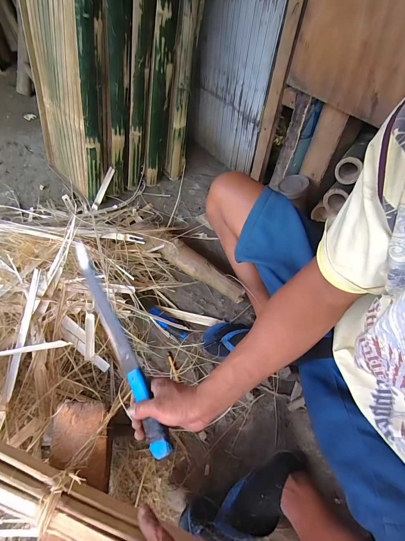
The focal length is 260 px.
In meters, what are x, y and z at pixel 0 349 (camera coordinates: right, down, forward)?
(-0.477, 0.186, 0.616)

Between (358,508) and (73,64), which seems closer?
(358,508)

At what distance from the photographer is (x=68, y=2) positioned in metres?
0.681

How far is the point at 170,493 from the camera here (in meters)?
0.524

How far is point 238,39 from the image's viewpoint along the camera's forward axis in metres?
1.008

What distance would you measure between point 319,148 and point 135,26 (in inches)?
25.93

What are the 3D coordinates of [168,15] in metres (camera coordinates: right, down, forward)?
(-0.098, -0.730, 0.748)

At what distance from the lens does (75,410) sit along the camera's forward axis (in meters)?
0.505

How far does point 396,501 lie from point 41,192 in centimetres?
138.3

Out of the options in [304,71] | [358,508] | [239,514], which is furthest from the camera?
[304,71]

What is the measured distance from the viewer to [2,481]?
1.338 ft

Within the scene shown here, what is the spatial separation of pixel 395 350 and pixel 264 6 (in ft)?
3.637

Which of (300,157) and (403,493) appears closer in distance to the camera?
(403,493)

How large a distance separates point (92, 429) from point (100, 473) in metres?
0.072

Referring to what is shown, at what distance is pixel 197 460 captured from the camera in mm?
549

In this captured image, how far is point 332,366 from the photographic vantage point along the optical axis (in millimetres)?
431

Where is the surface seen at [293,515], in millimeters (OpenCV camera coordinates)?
(141, 381, 406)

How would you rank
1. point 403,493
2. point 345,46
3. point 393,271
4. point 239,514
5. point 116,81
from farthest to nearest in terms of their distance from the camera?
point 116,81, point 345,46, point 239,514, point 403,493, point 393,271

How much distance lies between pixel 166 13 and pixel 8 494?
114.7cm

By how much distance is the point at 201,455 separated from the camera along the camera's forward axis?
554 millimetres

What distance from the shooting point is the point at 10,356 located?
0.600 m

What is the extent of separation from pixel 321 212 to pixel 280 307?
762mm
